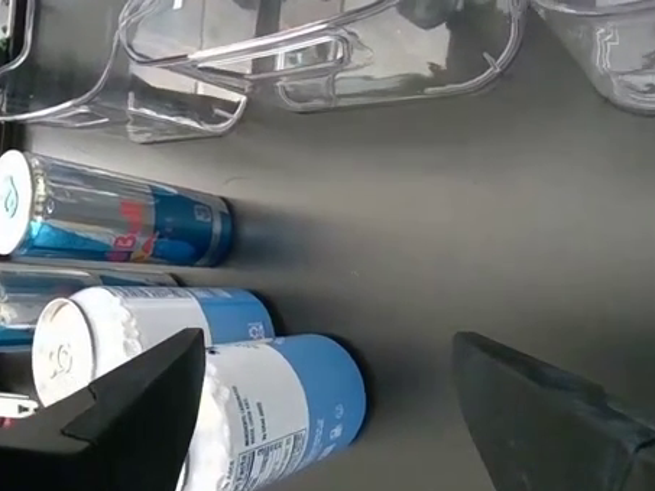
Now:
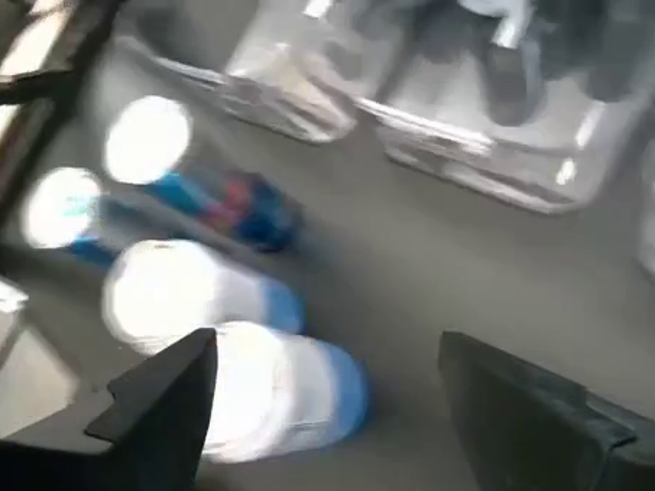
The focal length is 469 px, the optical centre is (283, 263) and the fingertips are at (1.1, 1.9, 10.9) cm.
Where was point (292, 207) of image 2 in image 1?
[220, 205]
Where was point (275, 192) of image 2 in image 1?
[194, 198]
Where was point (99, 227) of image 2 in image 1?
[2, 309]
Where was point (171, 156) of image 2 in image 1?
[26, 205]
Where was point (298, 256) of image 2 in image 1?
[248, 253]
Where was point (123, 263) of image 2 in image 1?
[35, 337]
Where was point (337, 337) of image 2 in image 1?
[315, 324]
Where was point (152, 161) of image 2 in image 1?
[16, 218]
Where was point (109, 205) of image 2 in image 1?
[2, 283]
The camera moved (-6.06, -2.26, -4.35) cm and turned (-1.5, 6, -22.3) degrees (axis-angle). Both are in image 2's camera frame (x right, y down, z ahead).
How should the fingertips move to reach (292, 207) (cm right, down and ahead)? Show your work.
In image 1: (220, 205)
Lens distortion: small
Without the rotation = (220, 205) rotated by (1.5, -6, 22.3) degrees = (200, 162)
Shift in x = 200 - 292 = -92 px
Pixels from centre = 200 - 283 = -83 px
Depth = (focal length * move right - pixels from centre * move ahead) / shift = (469 * (-6.06) - (-83) * (-4.35)) / (-92) = (-2842.14 - 361.05) / (-92) = -3203.19 / (-92) = 34.8 cm
Right of the camera = (x - centre x) * depth / focal length = (292 - 283) * 34.8 / 469 = 0.7 cm
Down from the camera = (y - centre y) * depth / focal length = (207 - 263) * 34.8 / 469 = -4.2 cm
From the fingertips = (right, down, depth) - fingertips = (0.7, -4.2, 34.8) - (1.1, 1.9, 10.9) = (-0.4, -6.1, 23.9) cm
Is that point where the fingertips would close? no
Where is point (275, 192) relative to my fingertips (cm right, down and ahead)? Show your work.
In image 1: (194, 198)
Lens distortion: small
Without the rotation = (194, 198) rotated by (1.5, -6, 22.3) degrees = (178, 145)
Shift in x = 178 - 275 = -97 px
Pixels from centre = 178 - 283 = -105 px
Depth = (focal length * move right - pixels from centre * move ahead) / shift = (469 * (-6.06) - (-105) * (-4.35)) / (-97) = (-2842.14 - 456.75) / (-97) = -3298.89 / (-97) = 34.0 cm
Right of the camera = (x - centre x) * depth / focal length = (275 - 283) * 34.0 / 469 = -0.6 cm
Down from the camera = (y - centre y) * depth / focal length = (192 - 263) * 34.0 / 469 = -5.1 cm
From the fingertips = (right, down, depth) - fingertips = (-0.6, -5.1, 34.0) - (1.1, 1.9, 10.9) = (-1.7, -7.0, 23.1) cm
Is that point where the fingertips would close? no
